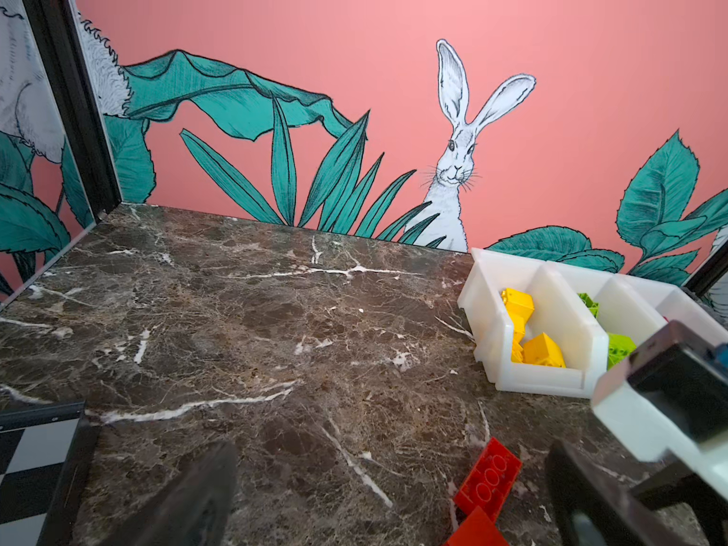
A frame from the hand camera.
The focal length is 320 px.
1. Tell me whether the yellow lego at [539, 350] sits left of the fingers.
no
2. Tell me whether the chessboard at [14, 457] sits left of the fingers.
yes
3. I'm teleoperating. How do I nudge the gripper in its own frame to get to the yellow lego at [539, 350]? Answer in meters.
0.186 meters right, then 0.165 meters down, then 0.248 meters forward
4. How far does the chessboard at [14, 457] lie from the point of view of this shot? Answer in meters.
0.196 meters
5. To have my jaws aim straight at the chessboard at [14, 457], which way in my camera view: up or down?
down
